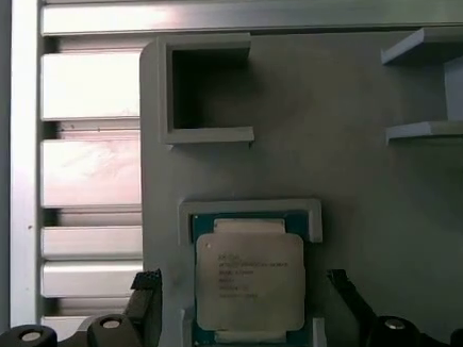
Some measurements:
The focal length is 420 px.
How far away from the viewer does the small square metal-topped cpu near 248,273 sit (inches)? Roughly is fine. The depth of the small square metal-topped cpu near 248,273 is 7 in.
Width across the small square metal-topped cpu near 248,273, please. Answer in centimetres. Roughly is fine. From the image, the width of the small square metal-topped cpu near 248,273 is estimated at 4 cm.
